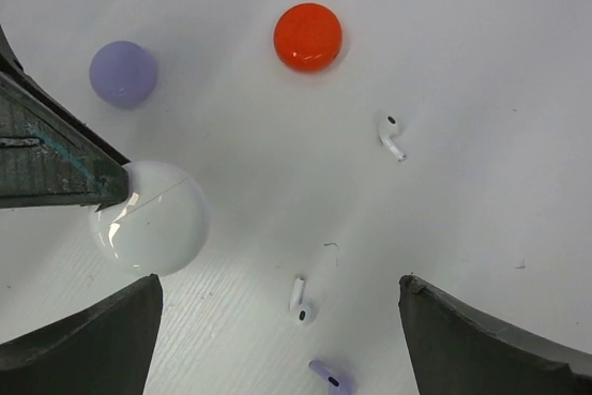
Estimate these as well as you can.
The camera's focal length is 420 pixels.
Planning a pinch grasp on the purple disc near (123, 73): how wide is it? Reply in plain English.
5.1 cm
how wide the red-orange disc near (307, 35) is? Reply in plain English.
About 4.8 cm, judging by the image.
Estimate depth: the white earbud. Reply in plain English.
Close to 28.7 cm.
I want to know how far the red-orange disc near (307, 35) is from the camera. Reply in plain English.
Somewhere near 29.0 cm.
distance from camera to the purple disc near (123, 73)? Reply in plain English.
Somewhere near 30.8 cm.
